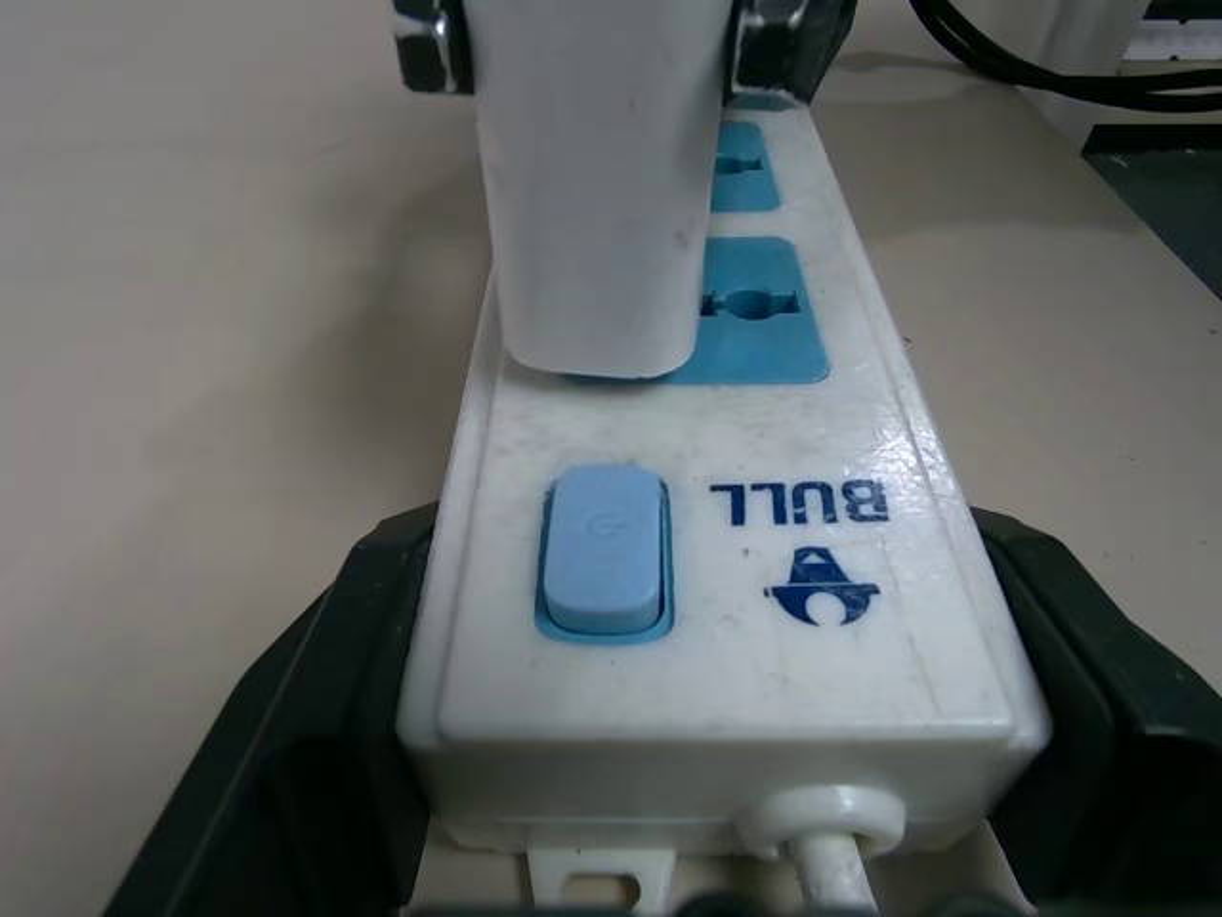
How far from the camera would you say the blue switch at (604,577) is?

7.1 cm

Grasp planning: width of the blue switch at (604,577)?

1.2 cm

